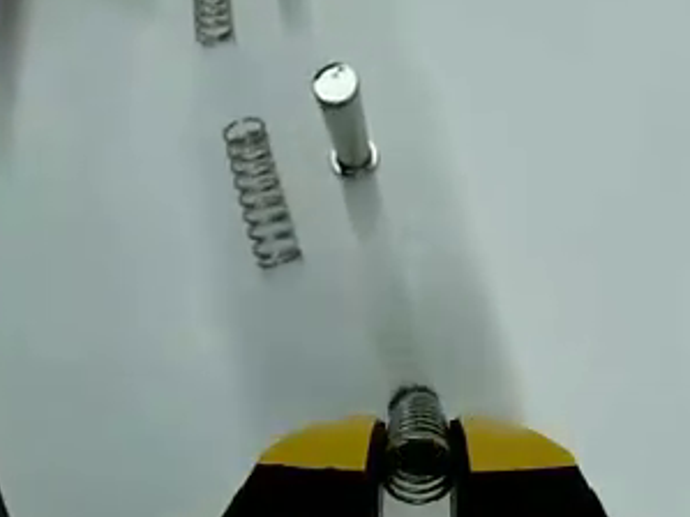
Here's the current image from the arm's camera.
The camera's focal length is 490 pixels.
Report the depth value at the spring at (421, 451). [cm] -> 11.1 cm
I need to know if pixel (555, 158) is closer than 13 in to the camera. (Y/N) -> Y
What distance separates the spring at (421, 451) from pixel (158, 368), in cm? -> 10.1 cm
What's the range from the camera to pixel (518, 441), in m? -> 0.095 m
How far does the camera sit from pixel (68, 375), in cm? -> 16.9 cm
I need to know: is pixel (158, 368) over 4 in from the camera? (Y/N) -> Y
